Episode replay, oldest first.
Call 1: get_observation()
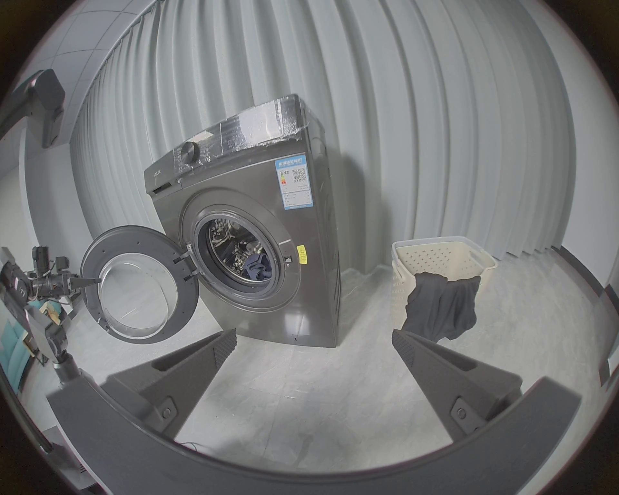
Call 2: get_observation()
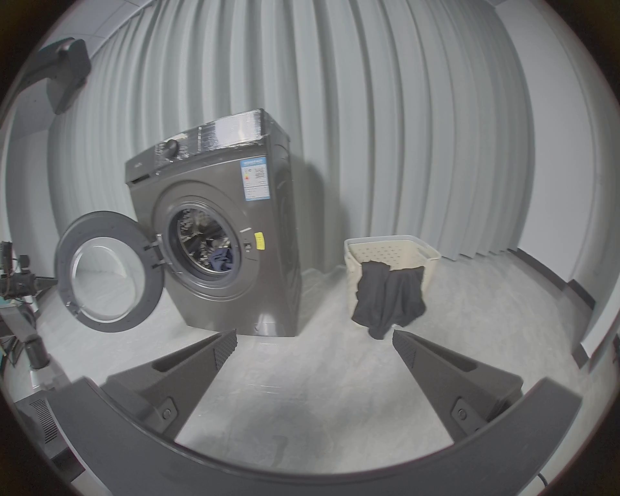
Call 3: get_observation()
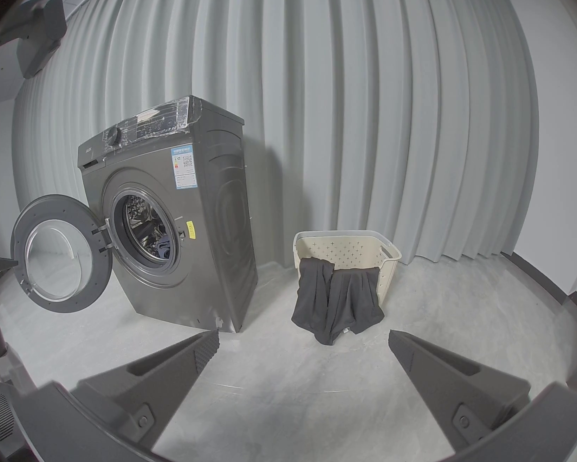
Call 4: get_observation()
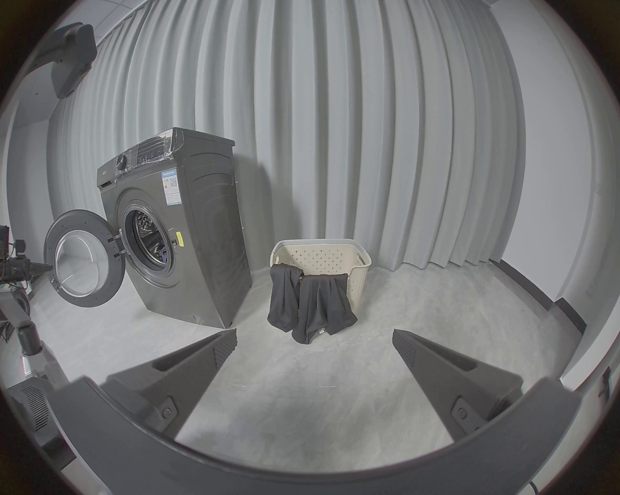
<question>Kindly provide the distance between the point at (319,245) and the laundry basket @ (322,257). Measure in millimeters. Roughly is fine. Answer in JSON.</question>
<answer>{"result_mm": 71}</answer>
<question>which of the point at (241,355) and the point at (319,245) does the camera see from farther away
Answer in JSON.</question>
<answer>{"result": "point at (319,245)"}</answer>
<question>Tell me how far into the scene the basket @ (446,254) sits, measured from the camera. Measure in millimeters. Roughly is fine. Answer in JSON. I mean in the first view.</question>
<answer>{"result_mm": 635}</answer>
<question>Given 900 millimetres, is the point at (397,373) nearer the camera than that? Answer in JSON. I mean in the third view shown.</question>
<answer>{"result": true}</answer>
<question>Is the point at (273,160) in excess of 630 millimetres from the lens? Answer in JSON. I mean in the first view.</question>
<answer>{"result": false}</answer>
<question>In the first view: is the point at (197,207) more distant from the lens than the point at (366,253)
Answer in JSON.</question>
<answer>{"result": false}</answer>
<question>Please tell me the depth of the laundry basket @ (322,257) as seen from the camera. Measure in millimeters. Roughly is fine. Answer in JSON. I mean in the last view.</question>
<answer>{"result_mm": 828}</answer>
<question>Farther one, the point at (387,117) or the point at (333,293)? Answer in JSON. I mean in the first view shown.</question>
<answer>{"result": "point at (387,117)"}</answer>
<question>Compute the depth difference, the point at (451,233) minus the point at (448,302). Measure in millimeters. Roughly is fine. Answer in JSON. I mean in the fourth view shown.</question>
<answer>{"result_mm": 195}</answer>
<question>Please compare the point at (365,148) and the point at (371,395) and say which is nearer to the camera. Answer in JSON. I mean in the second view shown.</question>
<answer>{"result": "point at (371,395)"}</answer>
